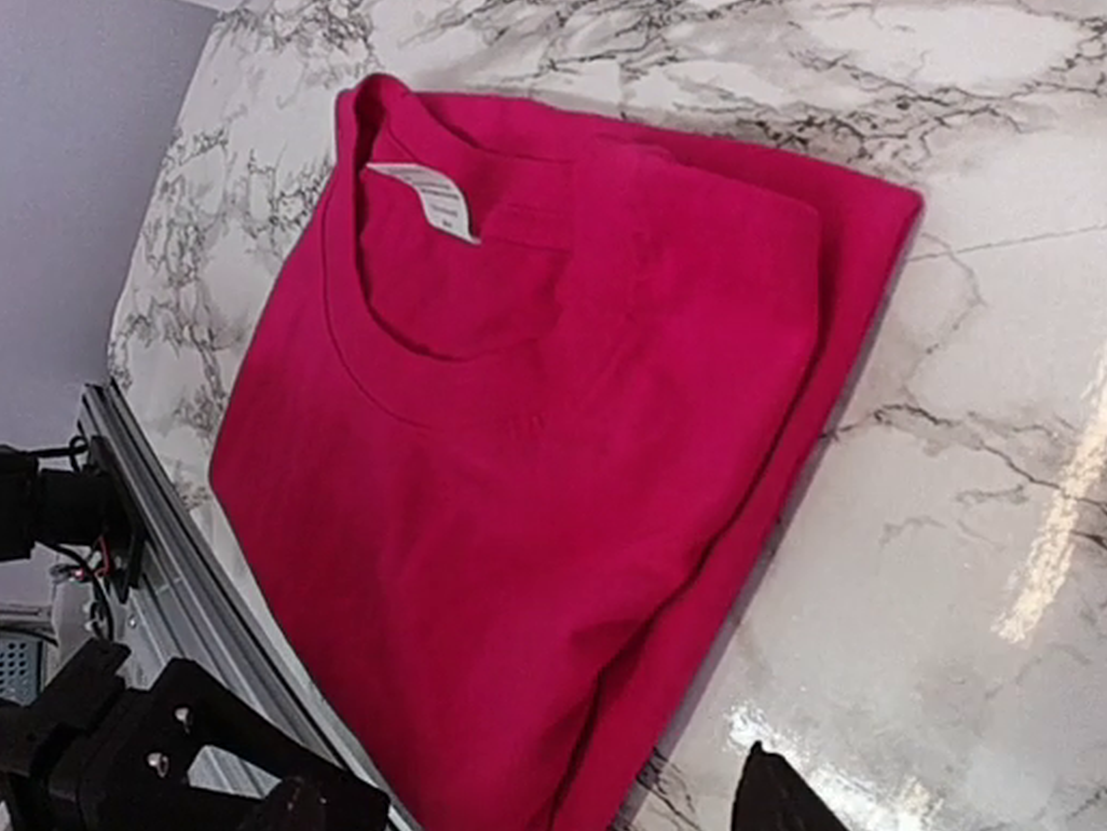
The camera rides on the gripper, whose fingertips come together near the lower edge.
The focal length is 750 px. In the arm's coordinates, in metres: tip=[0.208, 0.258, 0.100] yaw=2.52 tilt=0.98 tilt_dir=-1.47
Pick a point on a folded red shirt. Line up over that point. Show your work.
Folded red shirt: pixel (549, 419)
Going straight down, the gripper lands at: (793, 715)
Error right in the image ≈ -0.056 m
Error up in the image ≈ 0.078 m
Image right, in the arm's axes = (cos(yaw), sin(yaw)) = (cos(2.52), sin(2.52)) = (-0.813, 0.582)
Image up, in the arm's axes = (-sin(yaw), cos(yaw)) = (-0.582, -0.813)
Move = error right × image right + error up × image up = -0.056 × (-0.813, 0.582) + 0.078 × (-0.582, -0.813) = (0.000, -0.096) m
New position = tip + move = (0.208, 0.258) + (0.000, -0.096) = (0.208, 0.162) m
Distance to move = √(0.000² + (-0.096)²) = 0.096 m
Lined up to begin with (within 0.02 m)? 0.096 ≥ 0.02, so no
